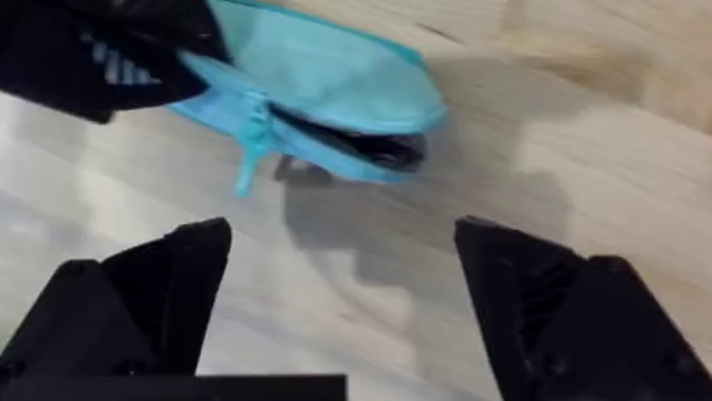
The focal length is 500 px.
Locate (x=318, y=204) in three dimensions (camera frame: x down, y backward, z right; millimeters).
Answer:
(3, -358, -27)

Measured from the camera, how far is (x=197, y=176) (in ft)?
1.189

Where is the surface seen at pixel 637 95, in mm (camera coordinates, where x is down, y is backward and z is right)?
(-67, -324, 180)

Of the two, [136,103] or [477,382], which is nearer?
[136,103]

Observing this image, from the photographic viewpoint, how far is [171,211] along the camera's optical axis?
1.212 feet

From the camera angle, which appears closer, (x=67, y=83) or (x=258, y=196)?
(x=67, y=83)

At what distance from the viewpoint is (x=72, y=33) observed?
0.204m

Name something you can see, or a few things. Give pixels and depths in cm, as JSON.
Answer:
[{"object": "bag", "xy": [321, 74], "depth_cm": 26.6}]

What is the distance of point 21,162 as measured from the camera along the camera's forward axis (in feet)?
1.227

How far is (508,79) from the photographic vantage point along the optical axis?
1.082ft

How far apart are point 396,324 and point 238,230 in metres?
0.136

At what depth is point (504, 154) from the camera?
1.112ft

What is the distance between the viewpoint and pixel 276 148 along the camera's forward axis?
0.285 m

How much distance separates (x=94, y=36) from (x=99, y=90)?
0.078ft

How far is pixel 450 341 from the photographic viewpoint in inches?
14.46

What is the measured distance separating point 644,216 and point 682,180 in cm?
3.3

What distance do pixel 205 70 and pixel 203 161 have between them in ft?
0.391

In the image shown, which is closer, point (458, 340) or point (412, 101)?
point (412, 101)
